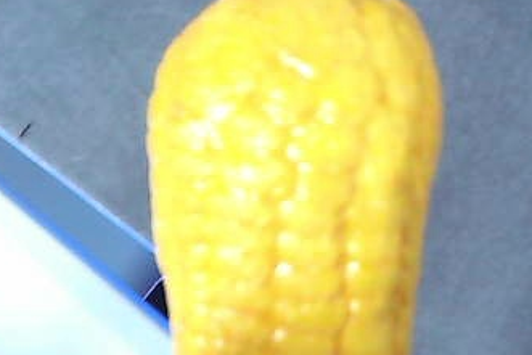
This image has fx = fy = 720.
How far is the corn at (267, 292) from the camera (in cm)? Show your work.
Actual size ≈ 3.4 cm
Edges: (167, 292), (415, 292)
Size in pixels = 415 - 167 = 248 px
Distance = focal length * actual size / size in pixels = 720 * 3.4 / 248 = 9.9 cm
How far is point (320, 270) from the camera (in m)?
0.091
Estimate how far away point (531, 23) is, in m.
0.324
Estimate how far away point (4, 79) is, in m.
0.375
